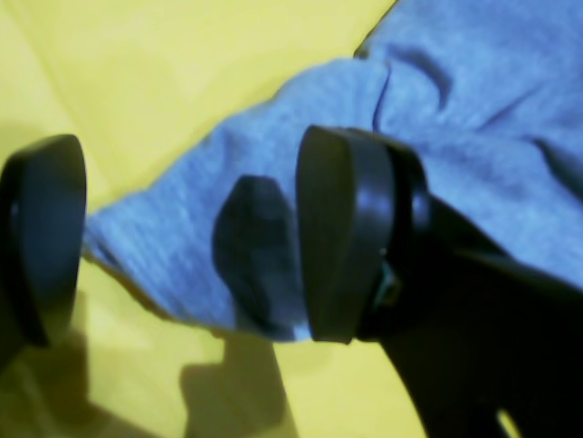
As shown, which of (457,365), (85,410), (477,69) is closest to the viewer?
(457,365)

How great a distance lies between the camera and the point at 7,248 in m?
0.073

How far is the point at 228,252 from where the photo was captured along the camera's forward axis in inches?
5.38

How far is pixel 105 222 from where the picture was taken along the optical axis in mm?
126

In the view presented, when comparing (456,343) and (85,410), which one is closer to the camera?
(456,343)

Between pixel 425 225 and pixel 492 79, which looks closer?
pixel 425 225

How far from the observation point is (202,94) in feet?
0.558

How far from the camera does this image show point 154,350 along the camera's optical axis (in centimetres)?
14.3

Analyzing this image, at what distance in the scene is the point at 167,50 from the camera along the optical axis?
0.169 meters

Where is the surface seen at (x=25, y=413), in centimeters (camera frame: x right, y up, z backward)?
(-7.3, -5.4, -12.7)

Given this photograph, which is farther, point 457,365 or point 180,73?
point 180,73

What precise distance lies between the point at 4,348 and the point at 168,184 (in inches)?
2.58

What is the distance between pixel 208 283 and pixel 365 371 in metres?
0.064

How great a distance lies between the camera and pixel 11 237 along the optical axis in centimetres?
7.3

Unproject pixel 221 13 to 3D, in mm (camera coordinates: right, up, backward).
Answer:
(-27, 77, -180)

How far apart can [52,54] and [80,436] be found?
0.120 meters

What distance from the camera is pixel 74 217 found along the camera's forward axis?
10.1 centimetres

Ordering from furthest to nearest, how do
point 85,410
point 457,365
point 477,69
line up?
point 477,69, point 85,410, point 457,365

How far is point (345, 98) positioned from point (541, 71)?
3.54 inches

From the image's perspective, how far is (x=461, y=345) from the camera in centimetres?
7.7

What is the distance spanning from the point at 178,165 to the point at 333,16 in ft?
0.336

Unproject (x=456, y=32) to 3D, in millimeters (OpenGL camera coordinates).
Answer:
(59, 69, -191)

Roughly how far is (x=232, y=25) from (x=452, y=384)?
0.147 m
